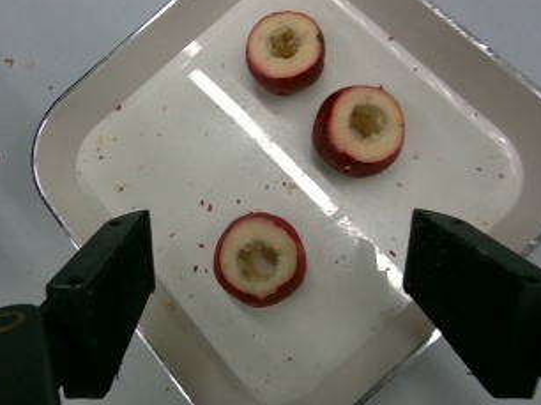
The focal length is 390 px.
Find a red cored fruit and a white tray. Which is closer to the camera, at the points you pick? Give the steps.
Red cored fruit: pixel (260, 252), depth ≈ 12.6 cm
White tray: pixel (168, 140), depth ≈ 15.6 cm
Compare the depths: 12.6 < 15.6
Closer: red cored fruit
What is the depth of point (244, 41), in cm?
15.9
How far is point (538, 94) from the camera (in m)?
0.123
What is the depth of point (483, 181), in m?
0.136
